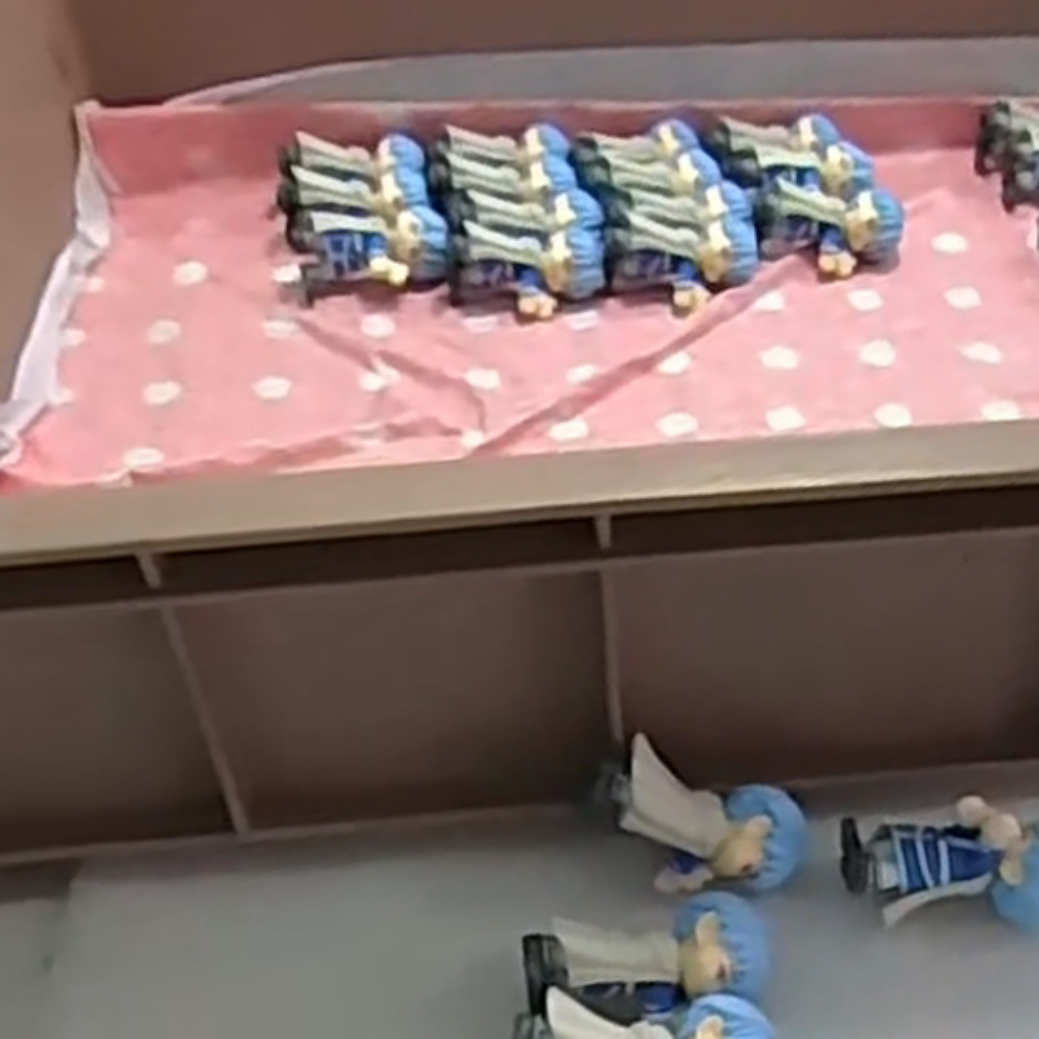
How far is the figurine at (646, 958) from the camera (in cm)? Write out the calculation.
Edges: (524, 977), (769, 939)
True span ≈ 6.3 cm
Apparent span = √((769 - 524)² + (977 - 939)²) = 248 px
Focal length ≈ 1420 px
Distance from the camera = focal length · true span / apparent span = 1420 · 6.3 / 248 = 36.1 cm
